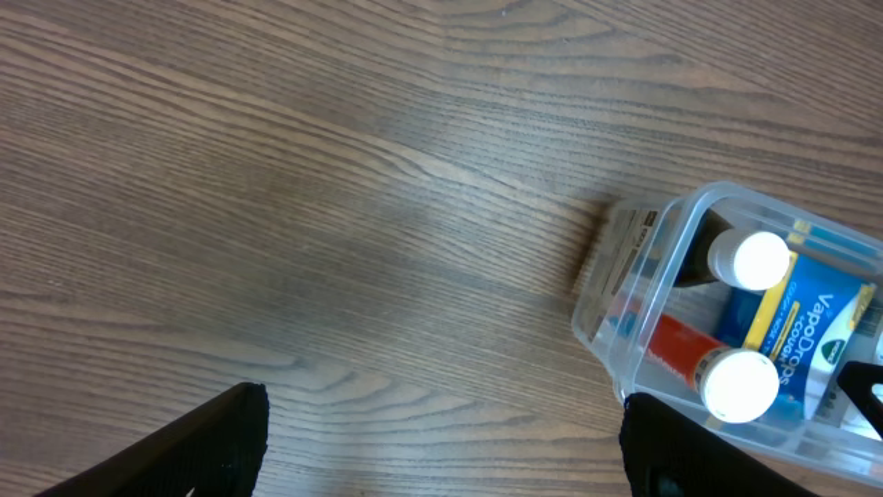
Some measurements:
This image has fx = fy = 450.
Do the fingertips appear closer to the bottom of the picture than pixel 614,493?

No

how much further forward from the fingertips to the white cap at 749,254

Around 12 centimeters

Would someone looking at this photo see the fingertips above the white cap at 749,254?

No

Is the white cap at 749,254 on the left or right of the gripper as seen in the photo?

Right

